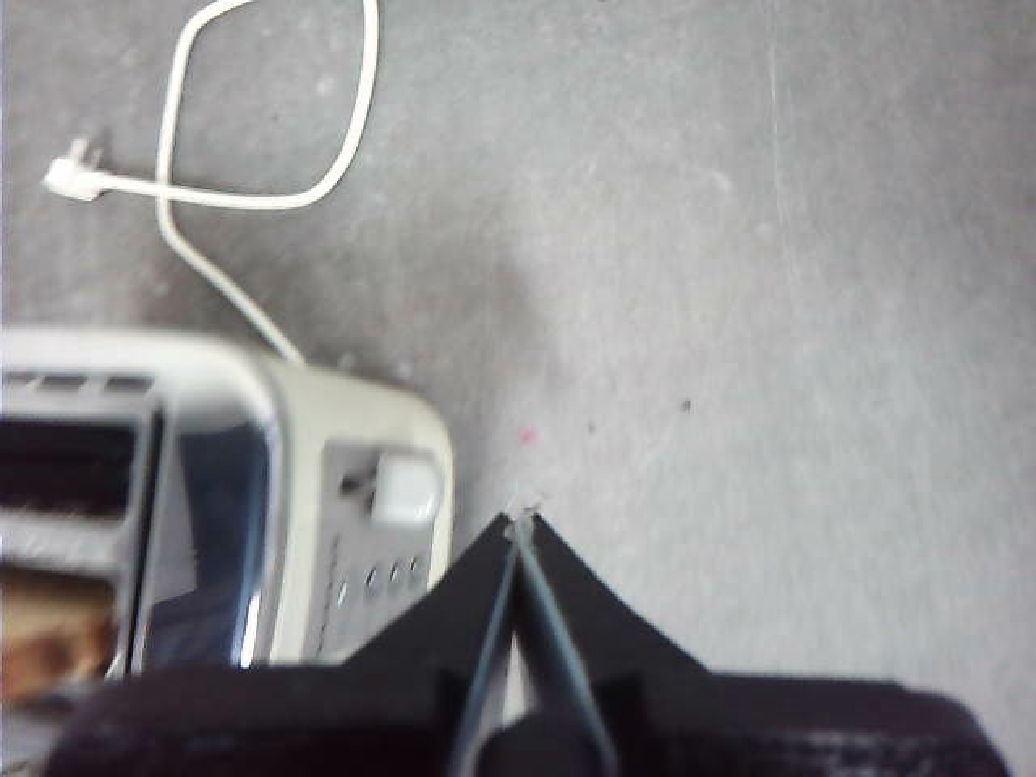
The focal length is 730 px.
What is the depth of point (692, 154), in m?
0.405
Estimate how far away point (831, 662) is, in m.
0.357
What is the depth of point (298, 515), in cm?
26.0
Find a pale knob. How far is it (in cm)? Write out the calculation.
Position in the image: (400, 488)
Edge pixels: (403, 526), (413, 452)
Size in the image = √((413 - 403)² + (526 - 452)²) = 75 px
Actual size ≈ 3.1 cm
Depth = focal length × actual size / size in the image = 730 × 3.1 / 75 = 30.2 cm
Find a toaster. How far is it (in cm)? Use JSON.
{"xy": [225, 504], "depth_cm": 25.1}
